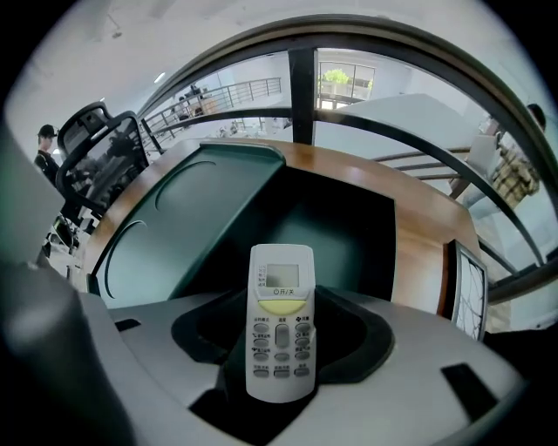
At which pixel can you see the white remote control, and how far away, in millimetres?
(281,296), 87 mm
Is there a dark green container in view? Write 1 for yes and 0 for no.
1
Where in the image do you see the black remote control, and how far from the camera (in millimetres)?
Not in view.
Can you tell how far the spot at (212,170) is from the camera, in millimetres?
128
